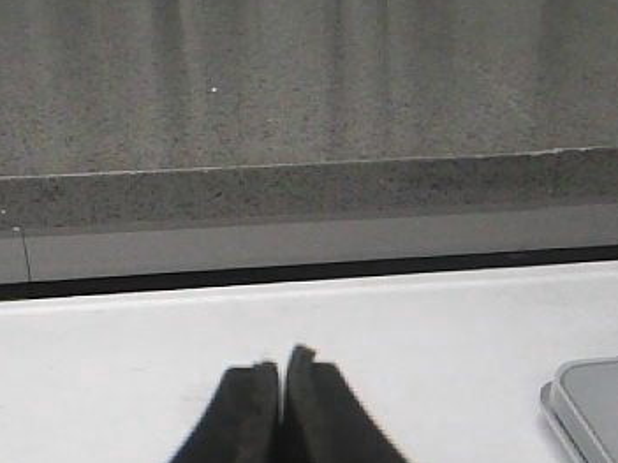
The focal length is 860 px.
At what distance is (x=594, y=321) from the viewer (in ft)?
1.957

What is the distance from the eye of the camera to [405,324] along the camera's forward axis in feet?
1.928

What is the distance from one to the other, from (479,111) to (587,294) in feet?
0.524

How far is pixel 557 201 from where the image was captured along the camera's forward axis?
0.635 m

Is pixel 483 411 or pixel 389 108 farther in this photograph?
pixel 389 108

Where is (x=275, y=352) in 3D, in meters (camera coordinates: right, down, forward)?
(-0.022, 0.078, 0.557)

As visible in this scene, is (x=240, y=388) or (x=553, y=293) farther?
(x=553, y=293)

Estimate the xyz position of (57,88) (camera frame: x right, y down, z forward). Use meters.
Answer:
(-0.209, -0.119, 0.711)

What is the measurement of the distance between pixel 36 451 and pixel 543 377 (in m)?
0.304

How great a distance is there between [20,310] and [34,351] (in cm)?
5.1

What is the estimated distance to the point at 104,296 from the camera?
2.000 ft

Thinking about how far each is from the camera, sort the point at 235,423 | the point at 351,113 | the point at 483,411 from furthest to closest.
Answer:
1. the point at 351,113
2. the point at 483,411
3. the point at 235,423

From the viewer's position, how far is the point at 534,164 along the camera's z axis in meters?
0.609

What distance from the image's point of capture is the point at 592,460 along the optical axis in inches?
17.46

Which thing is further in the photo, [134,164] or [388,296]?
[388,296]

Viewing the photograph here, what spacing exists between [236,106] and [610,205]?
292mm

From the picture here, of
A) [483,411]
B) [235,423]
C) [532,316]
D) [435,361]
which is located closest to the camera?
[235,423]

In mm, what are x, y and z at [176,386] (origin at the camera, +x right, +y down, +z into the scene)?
(-81, 94, 525)

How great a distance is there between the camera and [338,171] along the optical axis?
1.930 ft

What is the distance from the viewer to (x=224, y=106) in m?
0.678

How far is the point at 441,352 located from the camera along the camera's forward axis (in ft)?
1.840

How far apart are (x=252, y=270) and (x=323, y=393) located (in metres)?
0.521

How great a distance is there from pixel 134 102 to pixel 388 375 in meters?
0.306
